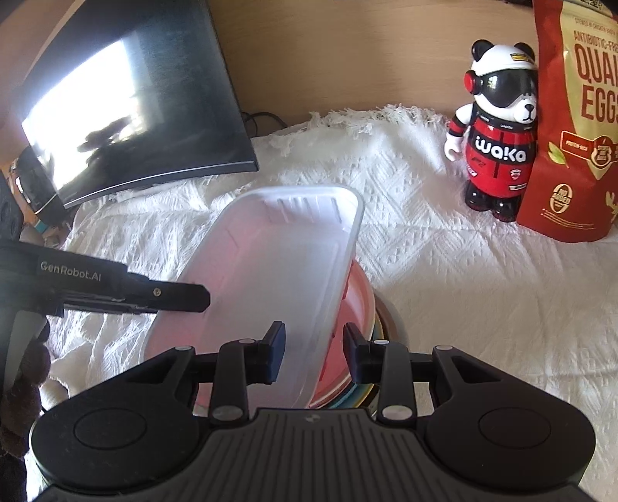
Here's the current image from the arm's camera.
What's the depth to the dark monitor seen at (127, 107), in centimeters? That's 37cm.
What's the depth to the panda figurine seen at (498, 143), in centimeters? That's 26cm.
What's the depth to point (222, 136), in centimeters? That's 38cm.
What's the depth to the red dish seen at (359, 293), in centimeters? That's 18cm.
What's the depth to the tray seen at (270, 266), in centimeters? That's 20cm.
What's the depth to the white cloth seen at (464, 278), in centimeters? That's 31cm.
